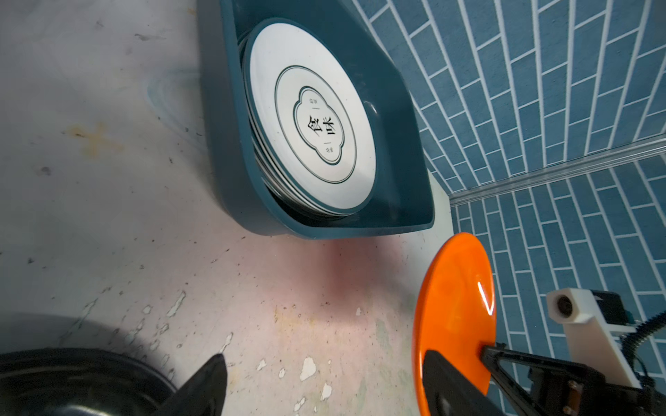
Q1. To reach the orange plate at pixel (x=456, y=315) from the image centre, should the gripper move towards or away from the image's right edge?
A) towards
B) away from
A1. A

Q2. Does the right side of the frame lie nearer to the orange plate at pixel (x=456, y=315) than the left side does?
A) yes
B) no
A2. A

